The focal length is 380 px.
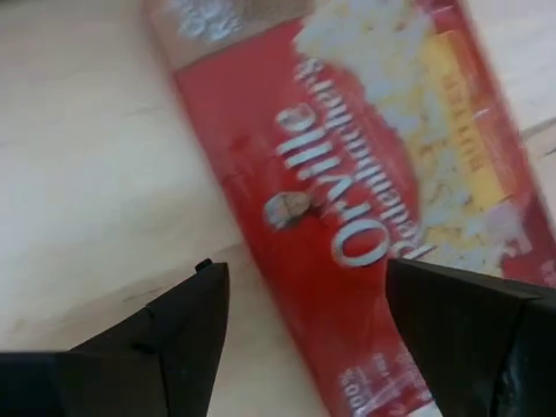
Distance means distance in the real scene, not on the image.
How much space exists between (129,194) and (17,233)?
3.7 cm

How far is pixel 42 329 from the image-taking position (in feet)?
0.388

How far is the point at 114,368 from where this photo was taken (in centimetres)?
4.5

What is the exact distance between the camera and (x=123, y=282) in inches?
5.00

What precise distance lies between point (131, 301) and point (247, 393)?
54mm

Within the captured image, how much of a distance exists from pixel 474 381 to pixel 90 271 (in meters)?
0.114

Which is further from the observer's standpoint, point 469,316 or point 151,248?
point 151,248

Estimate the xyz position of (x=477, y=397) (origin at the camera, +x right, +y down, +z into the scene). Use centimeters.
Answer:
(3.6, 3.4, 6.7)

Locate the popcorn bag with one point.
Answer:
(361, 197)

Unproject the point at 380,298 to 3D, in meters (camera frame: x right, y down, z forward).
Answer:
(0.037, 0.032, 0.135)

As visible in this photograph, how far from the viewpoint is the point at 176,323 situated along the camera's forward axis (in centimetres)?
6.6

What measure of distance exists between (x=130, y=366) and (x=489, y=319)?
0.063 metres

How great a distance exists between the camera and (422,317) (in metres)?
0.088

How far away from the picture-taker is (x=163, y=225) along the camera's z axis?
0.133m

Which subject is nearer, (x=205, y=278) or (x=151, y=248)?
(x=205, y=278)

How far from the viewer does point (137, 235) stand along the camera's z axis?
0.131 metres

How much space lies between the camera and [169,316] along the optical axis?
69 millimetres
